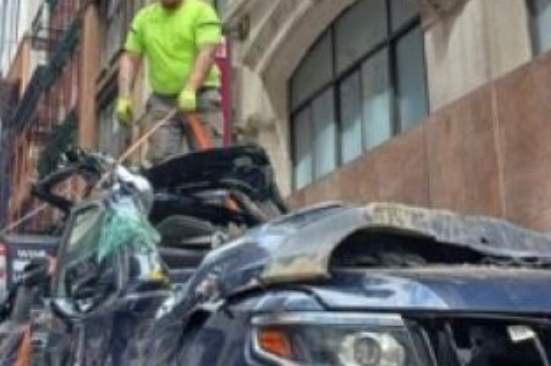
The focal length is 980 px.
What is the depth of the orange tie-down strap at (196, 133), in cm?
749.6
